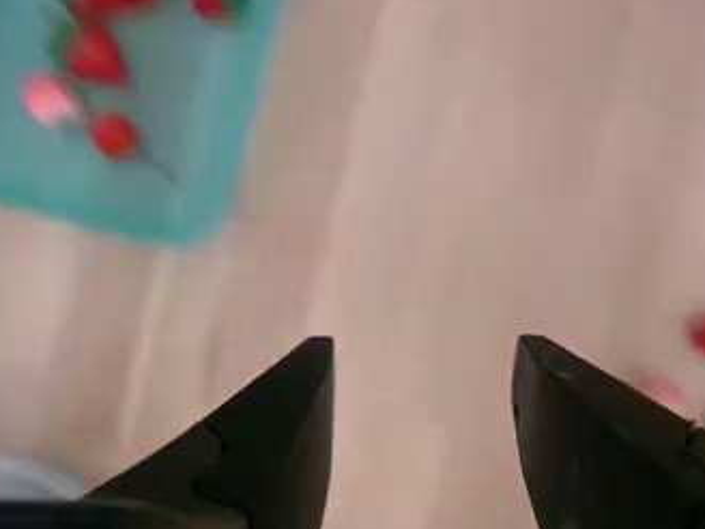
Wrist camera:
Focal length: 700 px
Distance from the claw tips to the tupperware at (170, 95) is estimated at three hundred thirty-five millimetres.
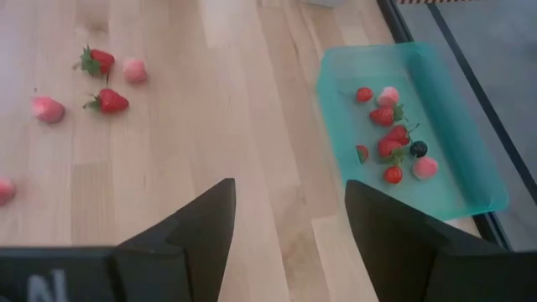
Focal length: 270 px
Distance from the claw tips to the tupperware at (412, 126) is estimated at three hundred ninety-six millimetres.
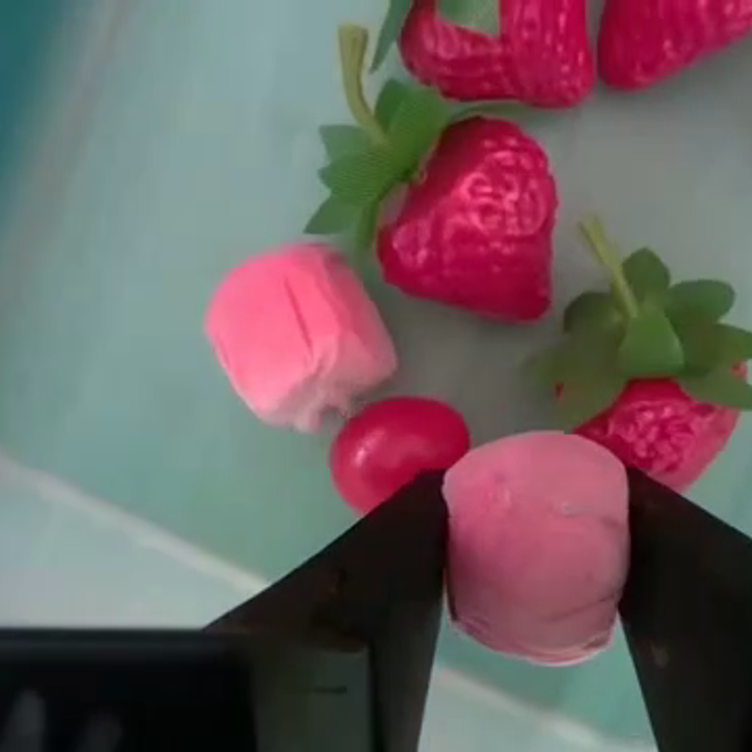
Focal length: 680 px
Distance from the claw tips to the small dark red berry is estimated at twenty-four millimetres.
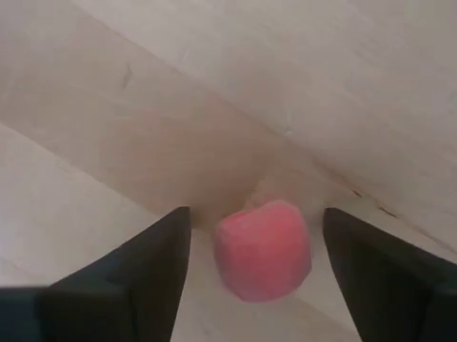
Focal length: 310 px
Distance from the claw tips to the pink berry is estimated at thirteen millimetres.
